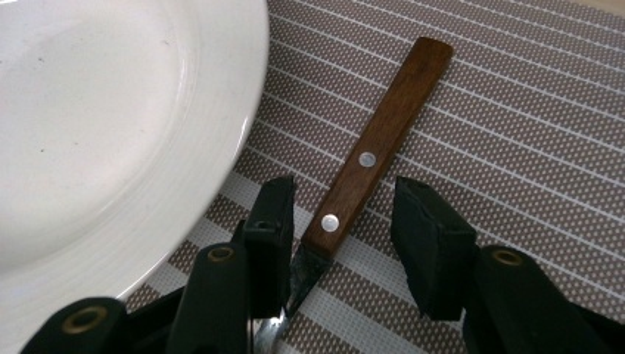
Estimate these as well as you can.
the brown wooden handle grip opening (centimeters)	1.4
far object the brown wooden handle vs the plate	plate
